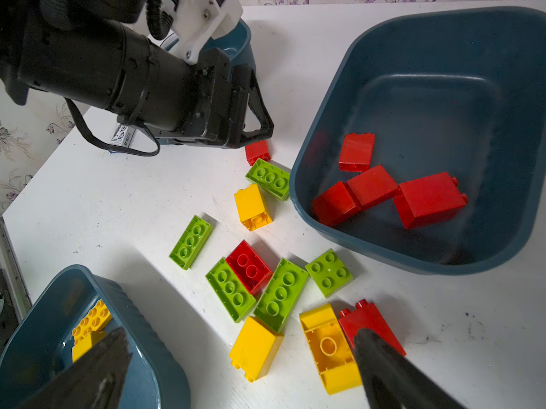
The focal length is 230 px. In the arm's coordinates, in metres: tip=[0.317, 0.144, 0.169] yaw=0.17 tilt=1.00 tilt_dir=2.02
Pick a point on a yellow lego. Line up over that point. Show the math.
Yellow lego: pixel (326, 339)
Where the gripper would land: (301, 337)
Error right in the picture ≈ 0.024 m
Error up in the picture ≈ -0.002 m
Picture right, in the arm's axes = (cos(yaw), sin(yaw)) = (cos(0.17), sin(0.17)) = (0.986, 0.169)
Picture up, in the arm's axes = (-sin(yaw), cos(yaw)) = (-0.169, 0.986)
Move = error right * picture right + error up * picture up = 0.024 * (0.986, 0.169) + (-0.002) * (-0.169, 0.986) = (0.024, 0.002) m
Goal = tip + move = (0.317, 0.144) + (0.024, 0.002) = (0.341, 0.146) m
Length of the move = sqrt(0.024^2 + 0.002^2) = 0.024 m
Lined up before the move (within 0.02 m)? 0.024 >= 0.02, so no
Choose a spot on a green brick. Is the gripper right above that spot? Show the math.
Green brick: pixel (284, 287)
Where the gripper would land: (301, 337)
Error right in the picture ≈ -0.011 m
Error up in the picture ≈ 0.043 m
Picture right, in the arm's axes = (cos(yaw), sin(yaw)) = (cos(0.17), sin(0.17)) = (0.986, 0.169)
Picture up, in the arm's axes = (-sin(yaw), cos(yaw)) = (-0.169, 0.986)
Move = error right * picture right + error up * picture up = -0.011 * (0.986, 0.169) + 0.043 * (-0.169, 0.986) = (-0.018, 0.041) m
Goal = tip + move = (0.317, 0.144) + (-0.018, 0.041) = (0.299, 0.185) m
Length of the move = sqrt((-0.018)^2 + 0.041^2) = 0.045 m
Lined up (within 0.02 m)? 0.045 >= 0.02, so no
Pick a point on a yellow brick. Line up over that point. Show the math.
Yellow brick: pixel (251, 209)
Where the gripper would land: (301, 337)
Error right in the picture ≈ -0.037 m
Error up in the picture ≈ 0.123 m
Picture right, in the arm's axes = (cos(yaw), sin(yaw)) = (cos(0.17), sin(0.17)) = (0.986, 0.169)
Picture up, in the arm's axes = (-sin(yaw), cos(yaw)) = (-0.169, 0.986)
Move = error right * picture right + error up * picture up = -0.037 * (0.986, 0.169) + 0.123 * (-0.169, 0.986) = (-0.057, 0.115) m
Goal = tip + move = (0.317, 0.144) + (-0.057, 0.115) = (0.260, 0.259) m
Length of the move = sqrt((-0.057)^2 + 0.115^2) = 0.128 m
Lined up before the move (within 0.02 m)? 0.128 >= 0.02, so no
